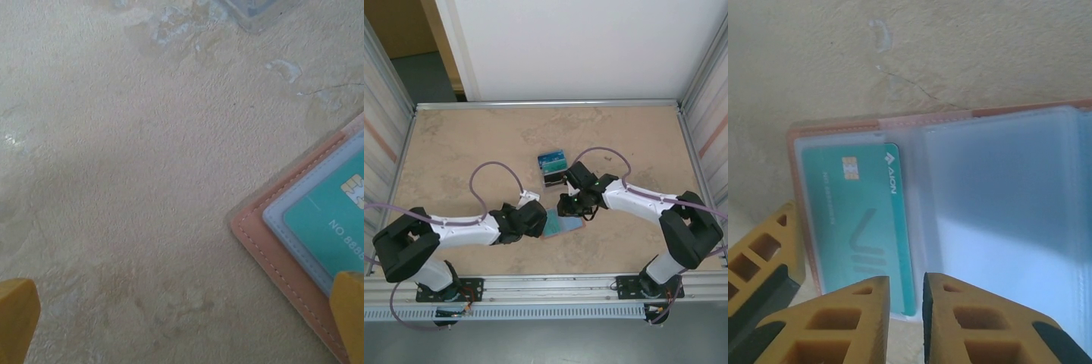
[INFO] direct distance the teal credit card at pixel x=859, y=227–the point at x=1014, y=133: 85 mm
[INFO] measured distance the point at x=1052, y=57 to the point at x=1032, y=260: 75 mm
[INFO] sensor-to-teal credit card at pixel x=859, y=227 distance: 149 mm
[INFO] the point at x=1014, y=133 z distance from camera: 111 mm
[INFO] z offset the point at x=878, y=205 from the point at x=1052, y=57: 37 mm
